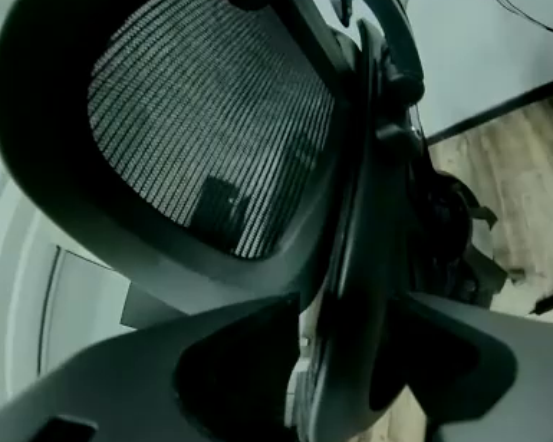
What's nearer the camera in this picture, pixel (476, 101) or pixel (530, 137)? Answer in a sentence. Pixel (530, 137) is closer to the camera.
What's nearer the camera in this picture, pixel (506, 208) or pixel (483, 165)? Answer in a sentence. Pixel (506, 208) is closer to the camera.
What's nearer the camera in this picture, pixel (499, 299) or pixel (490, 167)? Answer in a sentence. Pixel (499, 299) is closer to the camera.
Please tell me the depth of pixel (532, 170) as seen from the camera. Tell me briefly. 48.7 cm from the camera.
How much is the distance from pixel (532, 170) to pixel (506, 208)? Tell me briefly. Around 21.9 cm, point to point.
